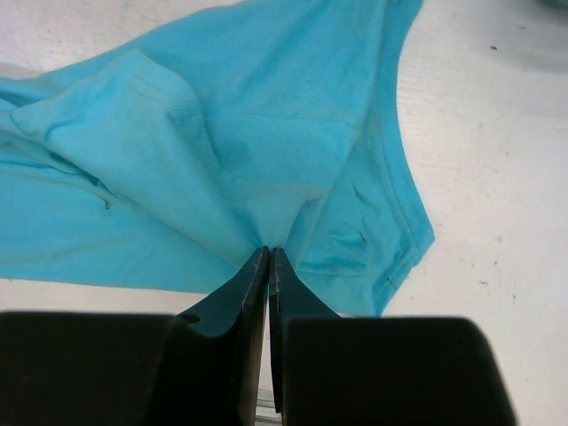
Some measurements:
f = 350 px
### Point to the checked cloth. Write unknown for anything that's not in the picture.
unknown

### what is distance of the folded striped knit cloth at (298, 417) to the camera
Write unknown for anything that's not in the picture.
unknown

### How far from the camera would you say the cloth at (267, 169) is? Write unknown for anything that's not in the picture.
Approx. 24.5 centimetres.

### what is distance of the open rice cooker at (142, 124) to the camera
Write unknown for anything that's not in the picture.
unknown

